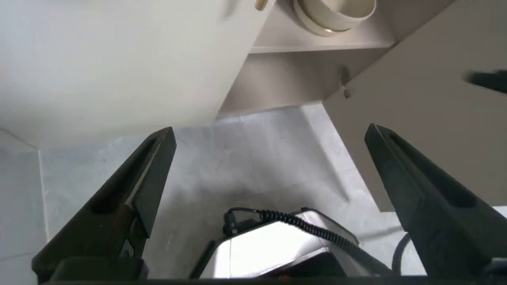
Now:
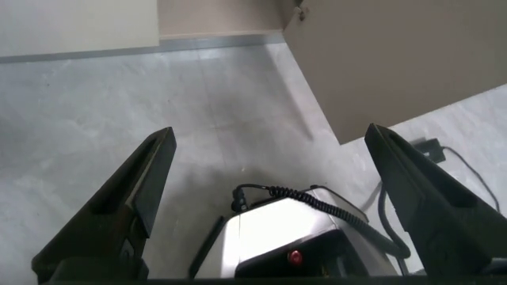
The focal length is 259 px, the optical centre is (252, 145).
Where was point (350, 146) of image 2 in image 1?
hidden
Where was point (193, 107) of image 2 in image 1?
[239, 175]
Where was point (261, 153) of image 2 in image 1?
hidden
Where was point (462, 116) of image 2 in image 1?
hidden
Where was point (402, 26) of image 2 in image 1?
[458, 127]
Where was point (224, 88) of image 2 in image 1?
[266, 154]
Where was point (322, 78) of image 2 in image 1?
[365, 151]
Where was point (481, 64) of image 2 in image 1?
out of view
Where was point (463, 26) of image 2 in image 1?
out of view
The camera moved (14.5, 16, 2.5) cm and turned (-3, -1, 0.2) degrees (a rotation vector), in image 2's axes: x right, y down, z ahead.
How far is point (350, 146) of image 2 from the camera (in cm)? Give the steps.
In image 1: hidden, so can't triangulate
Depth ~ 89.6 cm
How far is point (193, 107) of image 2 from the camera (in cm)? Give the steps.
In image 1: (239, 175)
Lens distortion: small
With the camera's turn undone = (239, 175) rotated by (3, 1, -0.2) degrees = (244, 161)
Shift in y = 161 - 107 = 54 px
Pixels from centre = 161 - 145 = 16 px
Depth = (focal length * move down - pixels from centre * move ahead) / shift = (259 * 16 - 16 * 2.5) / 54 = (4144 - 40) / 54 = 4104 / 54 = 76.0 cm
